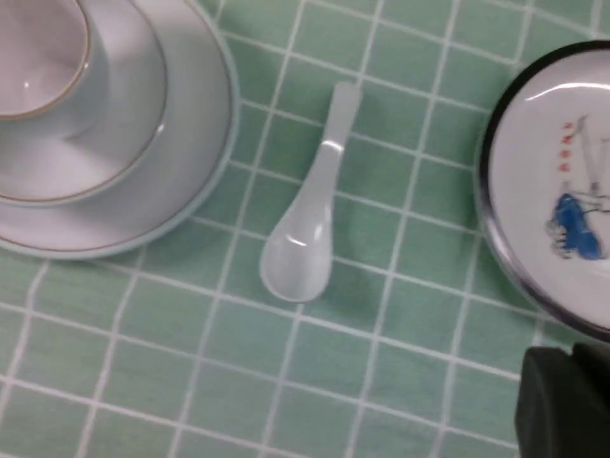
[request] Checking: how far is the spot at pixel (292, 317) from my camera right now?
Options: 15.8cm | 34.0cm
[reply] 34.0cm
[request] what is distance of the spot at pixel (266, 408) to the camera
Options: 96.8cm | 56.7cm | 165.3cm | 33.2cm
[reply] 33.2cm
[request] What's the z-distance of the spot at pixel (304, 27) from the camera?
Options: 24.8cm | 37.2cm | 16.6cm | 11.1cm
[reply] 37.2cm
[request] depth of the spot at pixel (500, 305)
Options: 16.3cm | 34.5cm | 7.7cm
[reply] 34.5cm
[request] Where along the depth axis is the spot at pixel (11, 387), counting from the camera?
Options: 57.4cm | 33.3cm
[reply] 33.3cm
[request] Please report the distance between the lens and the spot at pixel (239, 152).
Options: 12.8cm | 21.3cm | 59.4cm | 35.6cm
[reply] 35.6cm
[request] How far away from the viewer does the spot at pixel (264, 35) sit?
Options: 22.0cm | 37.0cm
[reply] 37.0cm
